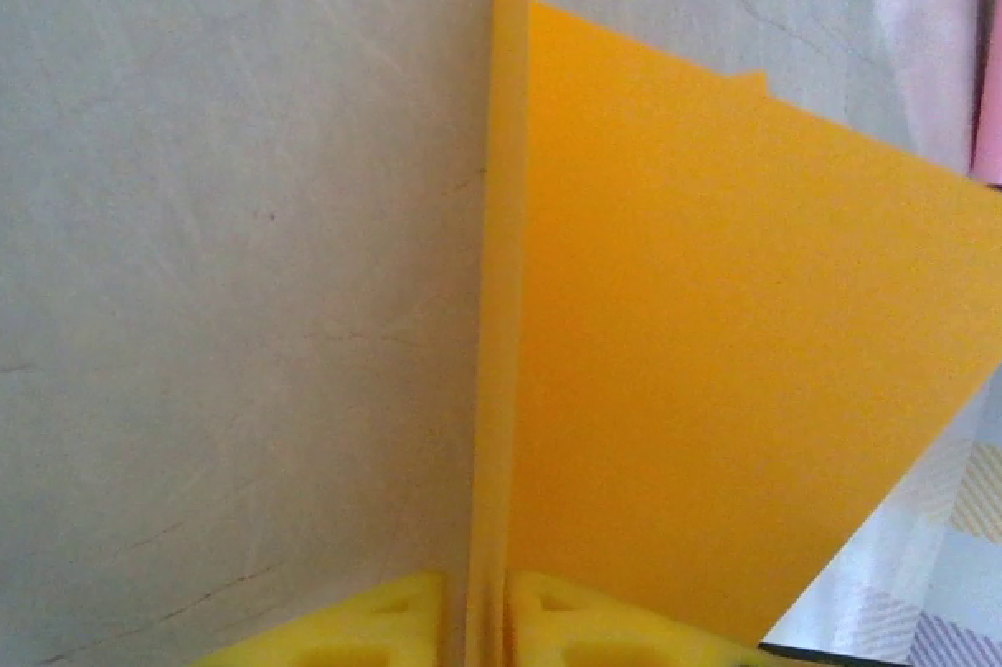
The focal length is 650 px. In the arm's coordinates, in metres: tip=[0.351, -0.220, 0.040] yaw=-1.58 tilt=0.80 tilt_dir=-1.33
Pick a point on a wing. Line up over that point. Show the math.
Wing: at (727, 340)
Spot straight below the gripper: (388, 550)
Gap right in the picture ~ 0.071 m
Gap up in the picture ~ 0.027 m
Picture right, in the arm's axes = (cos(yaw), sin(yaw)) = (cos(-1.58), sin(-1.58)) = (-0.009, -1.000)
Picture up, in the arm's axes = (-sin(yaw), cos(yaw)) = (1.000, -0.009)
Move = gap right * picture right + gap up * picture up = 0.071 * (-0.009, -1.000) + 0.027 * (1.000, -0.009) = (0.026, -0.071) m
Target = tip + move = (0.351, -0.220) + (0.026, -0.071) = (0.377, -0.291) m
Distance to move = sqrt(0.026**2 + (-0.071)**2) = 0.076 m
Lined up to begin with (within 0.02 m)? 0.076 >= 0.02, so no
